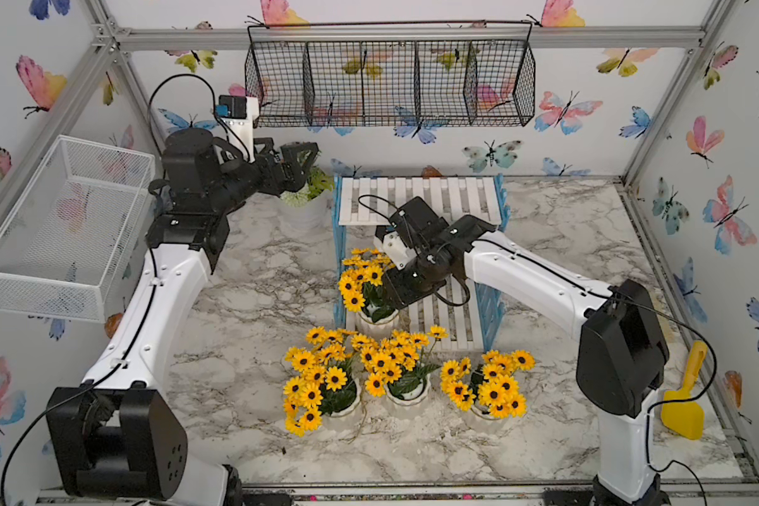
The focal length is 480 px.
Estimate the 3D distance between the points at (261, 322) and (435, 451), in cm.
41.9
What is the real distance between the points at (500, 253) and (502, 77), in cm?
53.3
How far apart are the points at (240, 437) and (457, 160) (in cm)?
80.7
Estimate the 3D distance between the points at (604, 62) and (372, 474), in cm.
94.2
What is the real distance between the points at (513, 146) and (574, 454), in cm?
70.6
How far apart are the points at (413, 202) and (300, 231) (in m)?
0.48
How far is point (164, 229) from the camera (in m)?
0.57
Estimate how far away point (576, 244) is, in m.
1.11
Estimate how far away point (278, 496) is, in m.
0.77
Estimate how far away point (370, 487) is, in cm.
79.4
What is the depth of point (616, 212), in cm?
117.5
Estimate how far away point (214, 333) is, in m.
0.97
